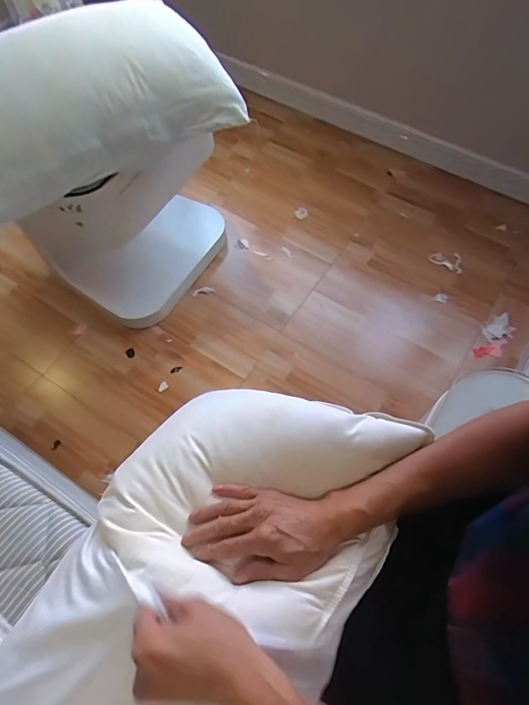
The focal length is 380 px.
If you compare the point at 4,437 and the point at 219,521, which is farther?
the point at 4,437

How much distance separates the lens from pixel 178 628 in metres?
0.269

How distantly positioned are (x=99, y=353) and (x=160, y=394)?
297mm

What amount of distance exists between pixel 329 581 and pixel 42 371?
1.349 m

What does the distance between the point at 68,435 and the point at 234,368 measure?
1.969ft

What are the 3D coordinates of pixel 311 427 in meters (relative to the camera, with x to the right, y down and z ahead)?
(0.057, 0.096, 0.449)

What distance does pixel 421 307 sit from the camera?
1.536m

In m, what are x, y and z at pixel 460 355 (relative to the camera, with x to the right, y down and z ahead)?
(0.714, 0.031, 1.384)

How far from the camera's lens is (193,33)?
1.065m

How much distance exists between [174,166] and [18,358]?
89.6 centimetres

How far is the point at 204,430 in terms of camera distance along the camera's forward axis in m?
0.484

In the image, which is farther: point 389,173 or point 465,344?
point 389,173

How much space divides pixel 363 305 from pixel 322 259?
28.5 cm

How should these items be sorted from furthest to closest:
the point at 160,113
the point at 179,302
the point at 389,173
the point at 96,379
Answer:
the point at 389,173
the point at 179,302
the point at 96,379
the point at 160,113

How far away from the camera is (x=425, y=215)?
1788 millimetres

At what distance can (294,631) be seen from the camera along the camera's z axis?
32.6cm

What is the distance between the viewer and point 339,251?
1681 mm

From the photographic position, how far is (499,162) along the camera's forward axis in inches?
74.07

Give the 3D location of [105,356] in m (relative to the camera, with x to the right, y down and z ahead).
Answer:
(-0.579, 0.038, 1.424)

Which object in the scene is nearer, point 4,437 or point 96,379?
point 4,437

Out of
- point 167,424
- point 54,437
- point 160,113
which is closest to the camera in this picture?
point 167,424

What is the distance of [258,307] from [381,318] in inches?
18.51

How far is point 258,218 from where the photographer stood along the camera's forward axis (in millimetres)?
1801
